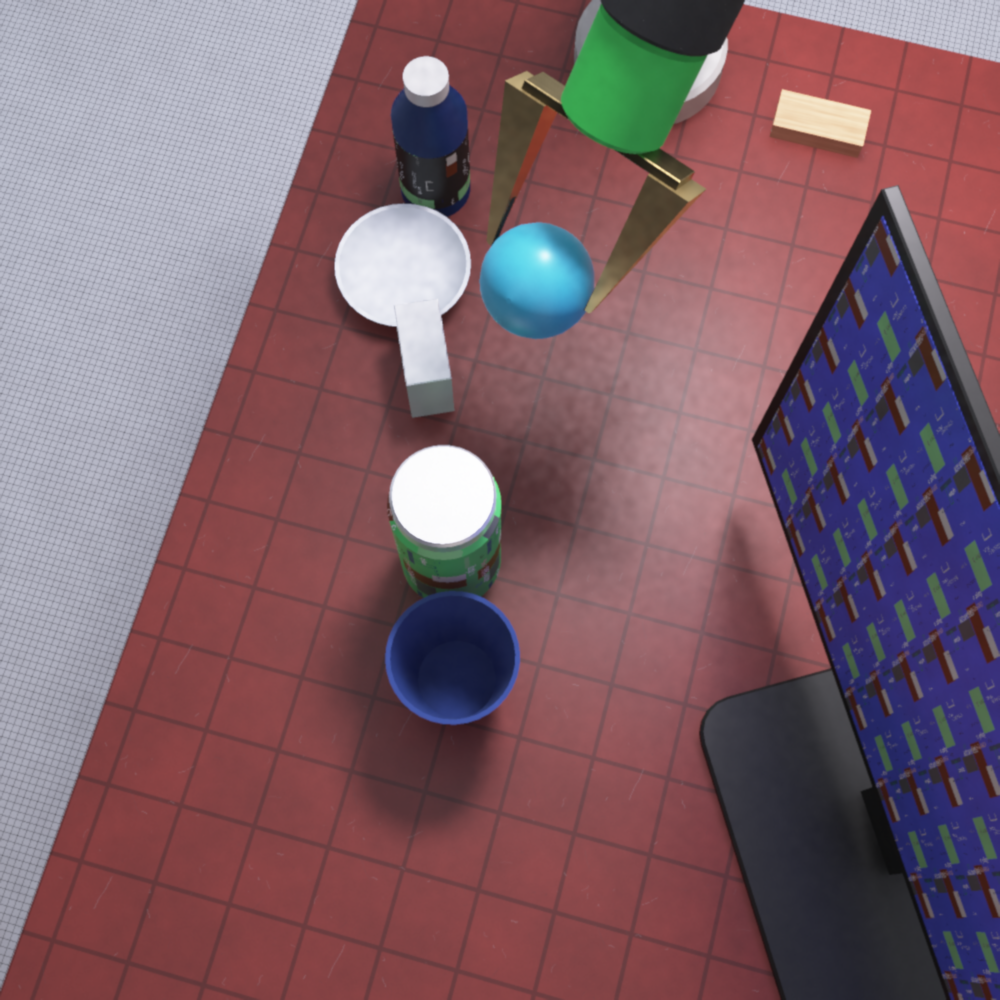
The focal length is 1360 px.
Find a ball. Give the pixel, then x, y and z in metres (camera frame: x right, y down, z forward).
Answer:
(537, 280), at (0.021, -0.122, 0.755)

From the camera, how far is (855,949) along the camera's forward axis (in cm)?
86.3

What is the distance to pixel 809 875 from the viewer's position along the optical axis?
876mm

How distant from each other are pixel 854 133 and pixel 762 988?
2.036 feet

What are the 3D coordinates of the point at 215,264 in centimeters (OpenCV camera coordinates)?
(-40.0, -33.1, 191.0)

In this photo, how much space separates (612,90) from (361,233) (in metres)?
0.366

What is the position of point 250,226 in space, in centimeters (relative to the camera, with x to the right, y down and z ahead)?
(-35.4, -38.8, 192.7)

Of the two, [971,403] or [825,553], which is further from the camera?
[825,553]

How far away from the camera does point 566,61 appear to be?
1.069 metres

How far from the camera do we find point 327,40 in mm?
2019

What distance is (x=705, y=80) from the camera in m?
1.024

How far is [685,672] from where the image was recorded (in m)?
0.926

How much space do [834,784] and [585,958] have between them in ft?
0.650

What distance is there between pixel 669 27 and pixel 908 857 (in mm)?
485

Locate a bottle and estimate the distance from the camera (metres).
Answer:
(431, 138), 0.928 metres

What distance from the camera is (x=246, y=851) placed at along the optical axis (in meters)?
0.891

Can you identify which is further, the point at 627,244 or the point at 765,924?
the point at 765,924

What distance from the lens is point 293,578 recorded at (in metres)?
0.946

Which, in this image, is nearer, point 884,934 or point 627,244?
point 627,244
